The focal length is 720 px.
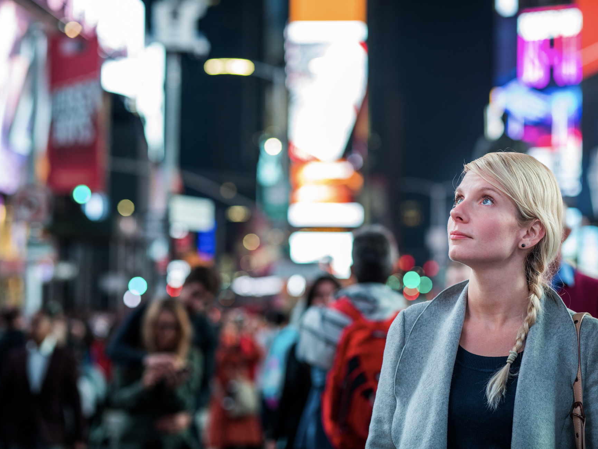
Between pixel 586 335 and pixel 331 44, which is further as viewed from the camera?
pixel 331 44

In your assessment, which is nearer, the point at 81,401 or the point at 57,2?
the point at 57,2

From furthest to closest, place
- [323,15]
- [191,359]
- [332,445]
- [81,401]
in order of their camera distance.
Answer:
[323,15] > [81,401] > [191,359] > [332,445]

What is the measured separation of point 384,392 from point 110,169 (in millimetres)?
41255

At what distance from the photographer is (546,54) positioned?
92.1 ft

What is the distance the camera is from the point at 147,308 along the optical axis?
6807 millimetres

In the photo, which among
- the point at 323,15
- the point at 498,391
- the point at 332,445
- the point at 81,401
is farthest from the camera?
the point at 323,15

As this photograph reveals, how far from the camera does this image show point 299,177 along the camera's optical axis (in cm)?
4141

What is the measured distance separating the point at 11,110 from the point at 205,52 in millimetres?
6690

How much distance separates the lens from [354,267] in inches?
197

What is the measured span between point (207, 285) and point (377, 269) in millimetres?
3190

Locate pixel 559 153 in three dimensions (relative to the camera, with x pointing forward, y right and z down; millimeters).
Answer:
(26802, 9654, -2618)

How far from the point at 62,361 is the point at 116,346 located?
2518mm

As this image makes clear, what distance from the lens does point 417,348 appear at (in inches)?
110

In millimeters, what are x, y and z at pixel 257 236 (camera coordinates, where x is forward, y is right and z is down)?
(76168, -4310, 1252)

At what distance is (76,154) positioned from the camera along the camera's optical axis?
14.9 metres

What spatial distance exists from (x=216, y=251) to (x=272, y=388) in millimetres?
68899

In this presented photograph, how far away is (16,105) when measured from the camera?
2026 cm

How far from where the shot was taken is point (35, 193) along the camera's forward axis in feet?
49.6

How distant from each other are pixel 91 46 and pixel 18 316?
5.93 m

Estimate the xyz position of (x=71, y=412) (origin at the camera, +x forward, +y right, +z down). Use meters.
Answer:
(8.58, -2.68, 2.22)

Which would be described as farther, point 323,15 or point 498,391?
point 323,15

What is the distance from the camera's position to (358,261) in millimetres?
4989
